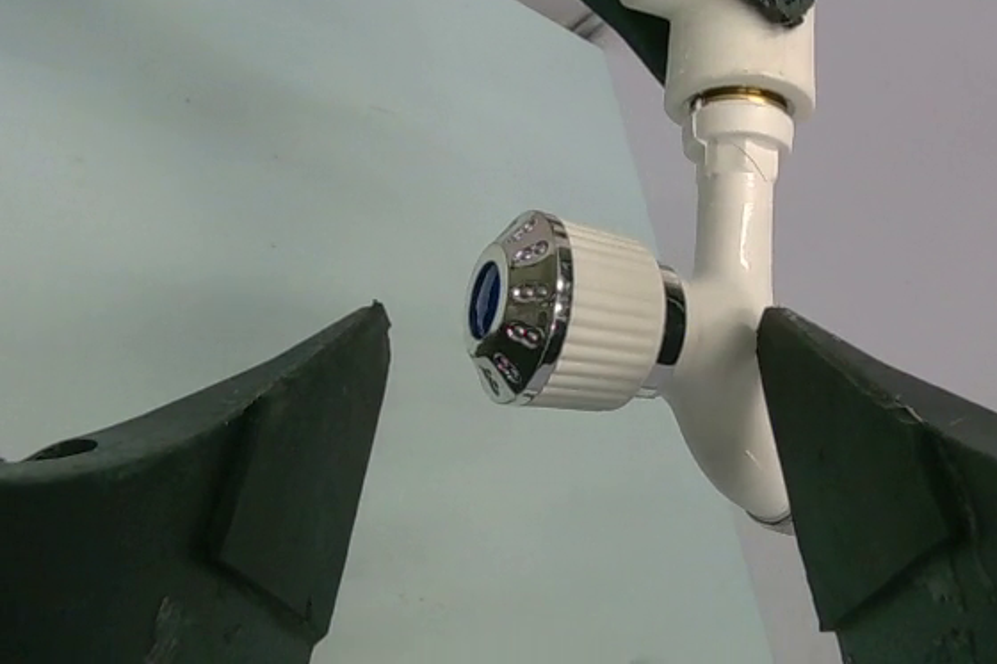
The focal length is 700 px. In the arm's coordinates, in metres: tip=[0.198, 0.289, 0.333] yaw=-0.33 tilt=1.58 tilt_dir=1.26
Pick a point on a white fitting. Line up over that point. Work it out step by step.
White fitting: at (725, 45)
Going straight down, the gripper lands at: (572, 319)
Gap right in the picture ~ 0.001 m
Gap up in the picture ~ 0.054 m
Picture right, in the arm's axes = (cos(yaw), sin(yaw)) = (cos(-0.33), sin(-0.33)) = (0.946, -0.324)
Picture up, in the arm's axes = (-sin(yaw), cos(yaw)) = (0.324, 0.946)
Move = gap right * picture right + gap up * picture up = 0.001 * (0.946, -0.324) + 0.054 * (0.324, 0.946) = (0.018, 0.051) m
Goal = tip + move = (0.198, 0.289) + (0.018, 0.051) = (0.216, 0.340) m
Length of the move = sqrt(0.018**2 + 0.051**2) = 0.054 m
Lined up to begin with (within 0.02 m)? 0.054 >= 0.02, so no
